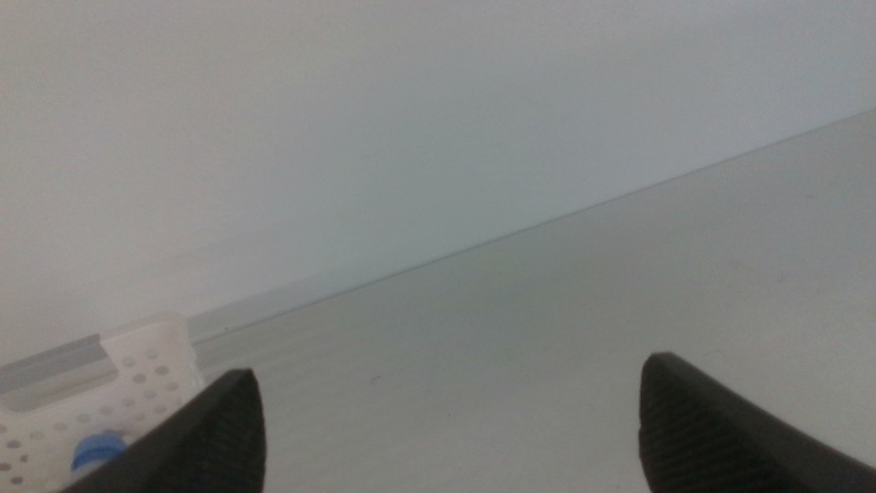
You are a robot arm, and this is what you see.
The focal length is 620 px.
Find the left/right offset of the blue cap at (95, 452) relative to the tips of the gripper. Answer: left 9.2 in
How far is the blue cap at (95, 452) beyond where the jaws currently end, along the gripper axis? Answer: 9.5 in
